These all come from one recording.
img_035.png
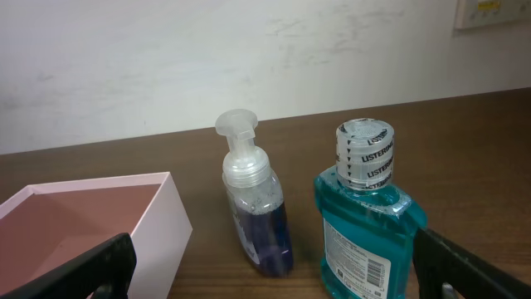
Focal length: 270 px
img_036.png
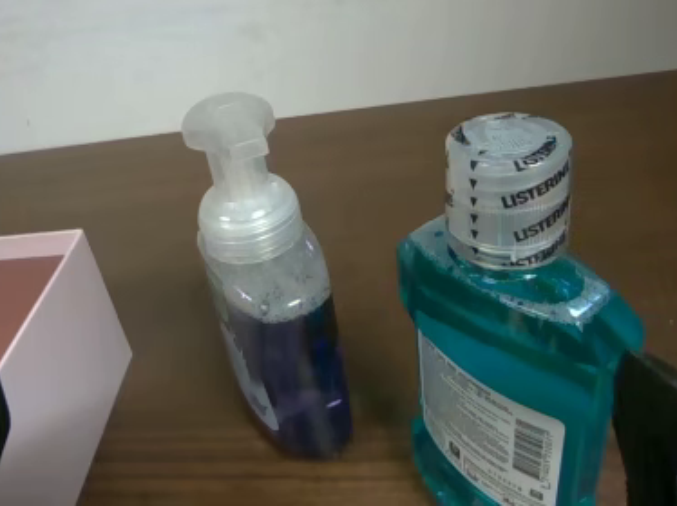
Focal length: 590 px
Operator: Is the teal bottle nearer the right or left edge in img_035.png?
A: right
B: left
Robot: A
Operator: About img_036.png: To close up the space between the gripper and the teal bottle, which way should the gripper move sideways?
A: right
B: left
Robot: A
